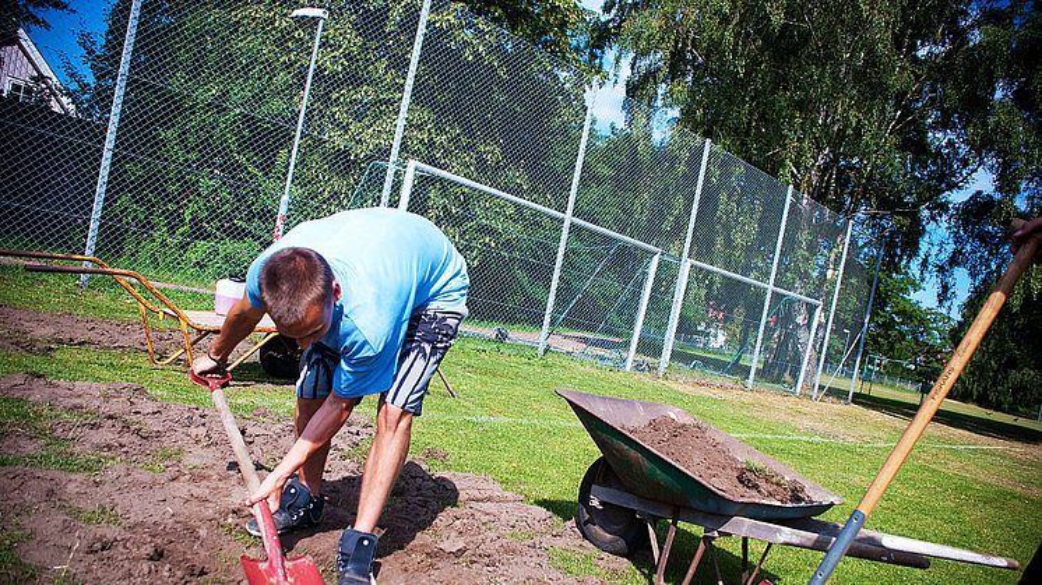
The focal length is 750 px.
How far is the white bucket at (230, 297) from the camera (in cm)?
561.7
